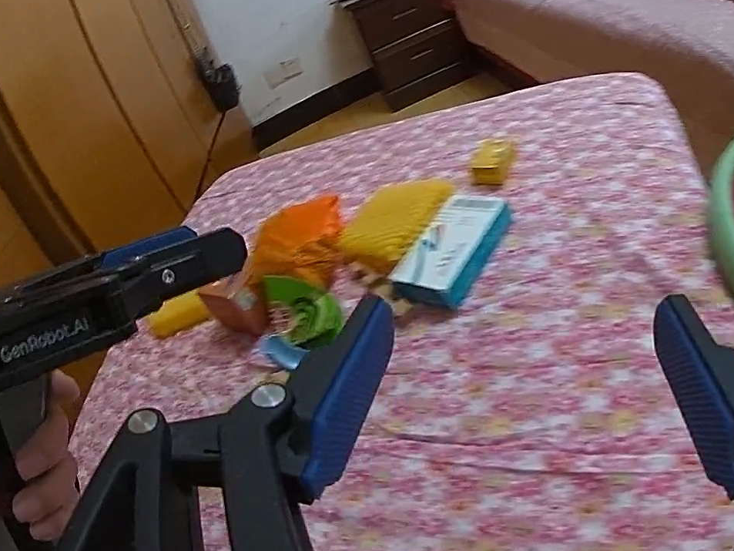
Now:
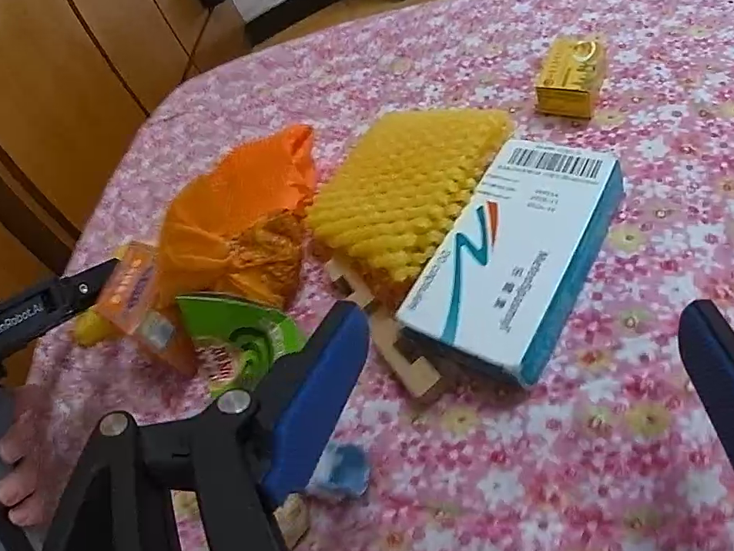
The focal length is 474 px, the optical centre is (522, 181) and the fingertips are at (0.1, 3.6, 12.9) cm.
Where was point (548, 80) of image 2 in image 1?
[476, 163]
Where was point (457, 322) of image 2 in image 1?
[419, 276]
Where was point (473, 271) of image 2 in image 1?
[429, 254]
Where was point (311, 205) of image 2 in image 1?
[341, 235]
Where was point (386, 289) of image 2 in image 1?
[383, 265]
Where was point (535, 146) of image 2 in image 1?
[465, 197]
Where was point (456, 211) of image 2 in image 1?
[422, 229]
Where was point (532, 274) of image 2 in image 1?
[456, 252]
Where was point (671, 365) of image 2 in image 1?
[528, 295]
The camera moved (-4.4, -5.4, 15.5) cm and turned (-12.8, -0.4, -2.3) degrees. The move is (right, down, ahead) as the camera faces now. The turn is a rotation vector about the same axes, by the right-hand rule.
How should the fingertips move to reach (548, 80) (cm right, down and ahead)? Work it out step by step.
Same point in image 1: (476, 163)
Lens distortion: small
With the camera's turn undone = (476, 163) rotated by (12.8, 0.4, 2.3) degrees = (481, 52)
Parallax in x = 481 − 548 = -67 px
Pixels from centre = 481 − 522 = -41 px
Depth = (focal length × move right − pixels from centre × move ahead) / parallax = (474 × (-4.4) − (-41) × 15.5) / (-67) = (-2085.6 − (-635.5)) / (-67) = -1450.1 / (-67) = 21.6 cm
Right of the camera = (x − centre x) × depth / focal length = (548 − 522) × 21.6 / 474 = 1.2 cm
Down from the camera = (y − centre y) × depth / focal length = (80 − 181) × 21.6 / 474 = -4.6 cm
From the fingertips = (right, down, depth) − fingertips = (1.2, -4.6, 21.6) − (0.1, 3.6, 12.9) = (1.1, -8.2, 8.7) cm
Would the fingertips close on that exact spot? no
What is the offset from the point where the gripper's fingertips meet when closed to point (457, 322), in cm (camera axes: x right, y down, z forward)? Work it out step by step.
Same point in image 1: (419, 276)
Lens distortion: small
With the camera's turn undone = (419, 276) rotated by (12.8, 0.4, 2.3) degrees = (423, 165)
Parallax in y = 165 − 322 = -157 px
Pixels from centre = 165 − 181 = -16 px
Depth = (focal length × move down − pixels from centre × move ahead) / parallax = (474 × (-5.4) − (-16) × 15.5) / (-157) = (-2559.6 − (-248)) / (-157) = -2311.6 / (-157) = 14.7 cm
Right of the camera ≈ -2.1 cm
Down from the camera ≈ 4.5 cm
From the fingertips = (right, down, depth) − fingertips = (-2.1, 4.5, 14.7) − (0.1, 3.6, 12.9) = (-2.2, 0.9, 1.8) cm
Would the fingertips close on that exact spot? maybe
